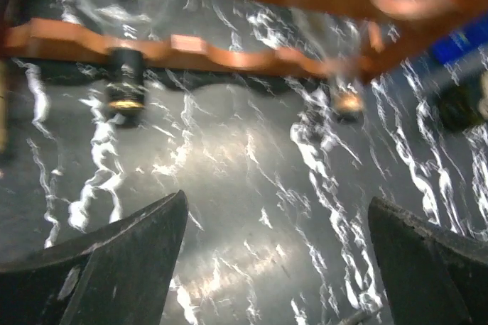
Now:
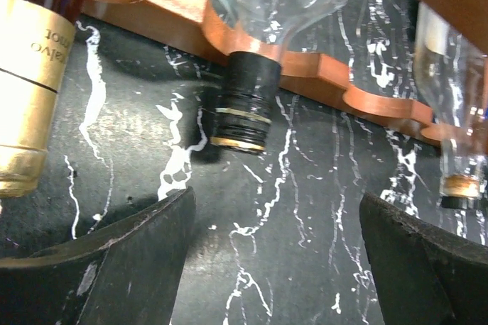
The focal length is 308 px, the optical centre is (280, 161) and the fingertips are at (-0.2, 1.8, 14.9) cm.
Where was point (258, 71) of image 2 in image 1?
[121, 58]
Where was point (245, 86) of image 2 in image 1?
[117, 70]
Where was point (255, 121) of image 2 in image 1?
[128, 88]
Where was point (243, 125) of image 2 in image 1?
[121, 92]
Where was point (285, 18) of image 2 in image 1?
[131, 21]
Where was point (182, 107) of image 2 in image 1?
[97, 97]
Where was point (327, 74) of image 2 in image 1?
[181, 48]
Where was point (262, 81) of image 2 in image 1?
[127, 64]
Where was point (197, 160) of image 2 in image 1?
[116, 128]
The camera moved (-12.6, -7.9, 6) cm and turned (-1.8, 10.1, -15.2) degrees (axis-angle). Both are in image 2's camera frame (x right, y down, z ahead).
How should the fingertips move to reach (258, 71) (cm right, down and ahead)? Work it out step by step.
Same point in image 1: (121, 58)
Lens distortion: small
Without the rotation = (121, 58) rotated by (1.8, -10.1, 15.2) degrees = (82, -15)
Shift in x = 82 - 258 = -176 px
Pixels from centre = 82 - 280 = -198 px
Depth = (focal length * move right - pixels from centre * move ahead) / shift = (308 * (-12.6) - (-198) * 6) / (-176) = (-3880.8 - (-1188)) / (-176) = -2692.8 / (-176) = 15.3 cm
Right of the camera = (x - centre x) * depth / focal length = (258 - 280) * 15.3 / 308 = -1.1 cm
Down from the camera = (y - centre y) * depth / focal length = (71 - 161) * 15.3 / 308 = -4.5 cm
Offset = (right, down, depth) - fingertips = (-1.1, -4.5, 15.3) - (-0.2, 1.8, 14.9) = (-0.9, -6.3, 0.4) cm
Would the fingertips close on that exact spot? no
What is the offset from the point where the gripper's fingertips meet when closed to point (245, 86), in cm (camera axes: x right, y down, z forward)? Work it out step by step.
Same point in image 1: (117, 70)
Lens distortion: small
Without the rotation = (117, 70) rotated by (1.8, -10.1, 15.2) degrees = (74, -4)
Shift in x = 74 - 245 = -171 px
Pixels from centre = 74 - 280 = -206 px
Depth = (focal length * move right - pixels from centre * move ahead) / shift = (308 * (-12.6) - (-206) * 6) / (-171) = (-3880.8 - (-1236)) / (-171) = -2644.8 / (-171) = 15.5 cm
Right of the camera = (x - centre x) * depth / focal length = (245 - 280) * 15.5 / 308 = -1.8 cm
Down from the camera = (y - centre y) * depth / focal length = (86 - 161) * 15.5 / 308 = -3.8 cm
Offset = (right, down, depth) - fingertips = (-1.8, -3.8, 15.5) - (-0.2, 1.8, 14.9) = (-1.6, -5.6, 0.6) cm
Would the fingertips close on that exact spot? no
